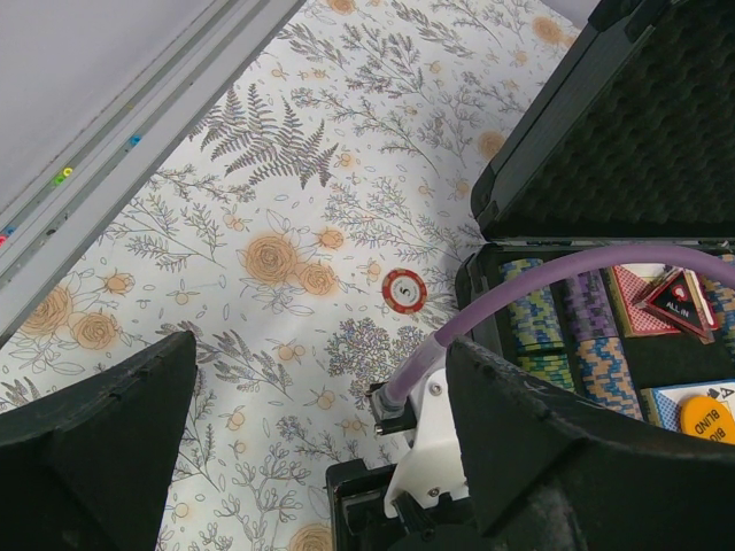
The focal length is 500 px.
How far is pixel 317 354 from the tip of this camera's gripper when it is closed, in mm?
241

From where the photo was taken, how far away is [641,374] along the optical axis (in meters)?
0.407

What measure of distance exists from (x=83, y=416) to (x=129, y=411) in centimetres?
1.6

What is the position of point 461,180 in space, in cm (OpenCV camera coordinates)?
(8.9, -9.2, 48.8)

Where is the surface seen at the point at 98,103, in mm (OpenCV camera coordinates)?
(-247, -158, 432)

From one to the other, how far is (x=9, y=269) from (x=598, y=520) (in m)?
0.420

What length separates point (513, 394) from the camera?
0.318 ft

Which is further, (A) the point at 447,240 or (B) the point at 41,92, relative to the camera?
(A) the point at 447,240

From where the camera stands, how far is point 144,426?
101mm

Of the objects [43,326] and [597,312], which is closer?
[43,326]

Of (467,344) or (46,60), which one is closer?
(467,344)

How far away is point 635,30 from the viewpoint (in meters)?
0.261

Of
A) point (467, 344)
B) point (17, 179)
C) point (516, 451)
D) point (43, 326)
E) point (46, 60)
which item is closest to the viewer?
point (516, 451)

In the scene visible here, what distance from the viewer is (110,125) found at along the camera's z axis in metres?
0.426

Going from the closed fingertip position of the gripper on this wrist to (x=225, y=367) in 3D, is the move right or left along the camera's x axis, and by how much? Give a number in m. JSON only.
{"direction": "left", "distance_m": 0.091}

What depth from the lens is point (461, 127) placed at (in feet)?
1.678

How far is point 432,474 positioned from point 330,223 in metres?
0.250

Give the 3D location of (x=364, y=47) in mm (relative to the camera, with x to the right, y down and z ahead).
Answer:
(-4, -234, 508)

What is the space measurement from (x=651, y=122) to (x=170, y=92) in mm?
385

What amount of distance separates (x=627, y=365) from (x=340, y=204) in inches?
10.52

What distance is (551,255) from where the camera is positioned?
41.7cm

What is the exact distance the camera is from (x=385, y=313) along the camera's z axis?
41.5cm

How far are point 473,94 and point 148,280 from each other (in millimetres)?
380

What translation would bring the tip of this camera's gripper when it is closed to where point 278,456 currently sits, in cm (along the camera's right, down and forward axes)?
(-4.9, 11.0, 20.2)

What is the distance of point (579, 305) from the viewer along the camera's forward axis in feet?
1.322

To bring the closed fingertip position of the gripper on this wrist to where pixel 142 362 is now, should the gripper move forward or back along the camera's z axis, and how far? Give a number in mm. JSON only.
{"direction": "back", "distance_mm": 40}

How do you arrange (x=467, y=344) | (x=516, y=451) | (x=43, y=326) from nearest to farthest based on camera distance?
(x=516, y=451) → (x=467, y=344) → (x=43, y=326)
